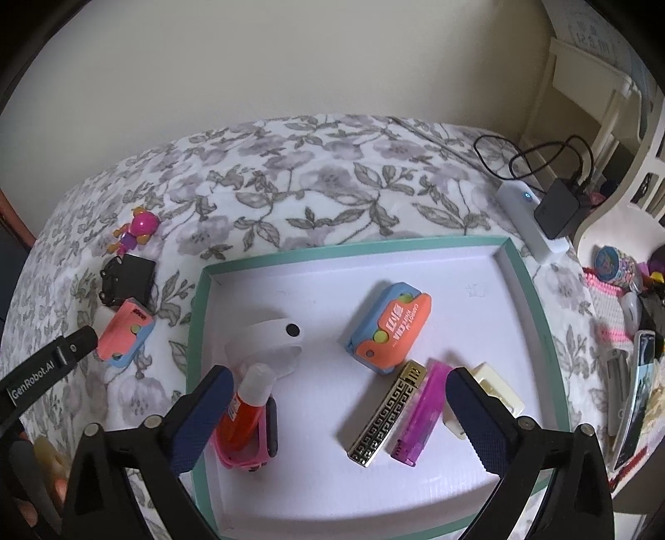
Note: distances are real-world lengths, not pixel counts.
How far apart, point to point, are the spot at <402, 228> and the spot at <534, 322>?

Approximately 6.4 in

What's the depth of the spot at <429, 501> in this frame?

Approximately 5.4 in

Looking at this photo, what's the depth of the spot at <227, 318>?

Approximately 8.4 in

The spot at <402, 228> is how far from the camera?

Approximately 10.0 in

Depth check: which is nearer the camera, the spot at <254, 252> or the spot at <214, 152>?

The spot at <254, 252>

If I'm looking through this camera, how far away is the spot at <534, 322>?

Approximately 7.2 in

